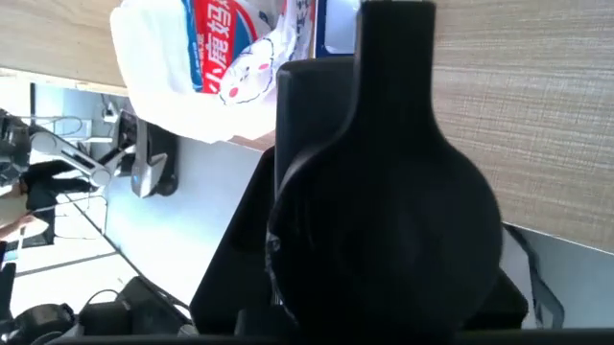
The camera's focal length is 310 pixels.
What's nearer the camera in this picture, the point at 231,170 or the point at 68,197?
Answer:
the point at 231,170
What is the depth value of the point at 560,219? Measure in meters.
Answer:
0.26 m
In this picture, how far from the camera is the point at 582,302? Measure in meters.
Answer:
0.82 m
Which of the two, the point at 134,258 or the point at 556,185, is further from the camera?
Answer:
the point at 134,258
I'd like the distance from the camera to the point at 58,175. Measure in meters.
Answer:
2.51 m
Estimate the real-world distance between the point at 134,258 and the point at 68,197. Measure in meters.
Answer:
0.89 m
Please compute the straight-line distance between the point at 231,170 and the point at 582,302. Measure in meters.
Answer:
1.44 m
